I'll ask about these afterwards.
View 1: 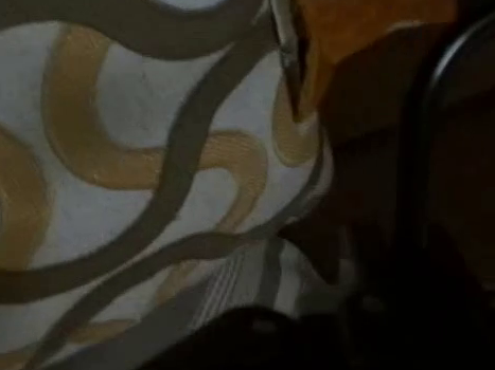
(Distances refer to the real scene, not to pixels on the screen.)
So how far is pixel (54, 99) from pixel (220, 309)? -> Roughly 33.0 centimeters.
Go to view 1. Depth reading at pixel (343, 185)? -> 60.0 centimeters or so.
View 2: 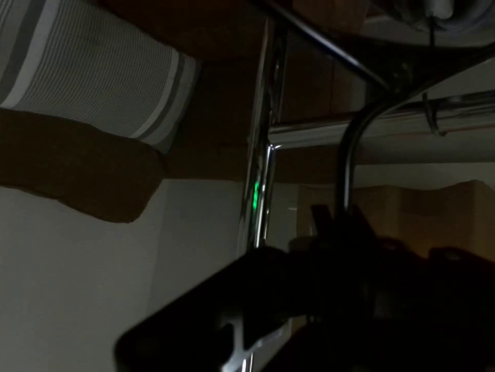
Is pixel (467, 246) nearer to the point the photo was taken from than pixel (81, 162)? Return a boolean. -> True
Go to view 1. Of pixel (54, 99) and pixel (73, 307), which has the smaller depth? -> Looks like pixel (54, 99).
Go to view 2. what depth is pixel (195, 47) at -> That's 102.7 centimeters.
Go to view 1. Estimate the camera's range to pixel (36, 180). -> Somewhere near 31.8 centimeters.
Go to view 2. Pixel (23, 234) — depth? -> I'd say 128.3 centimeters.
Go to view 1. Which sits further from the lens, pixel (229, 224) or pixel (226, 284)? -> Pixel (226, 284), it's more distant.
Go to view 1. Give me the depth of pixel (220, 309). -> Close to 60.0 centimeters.
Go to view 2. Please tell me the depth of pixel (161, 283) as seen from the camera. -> Around 168.9 centimeters.
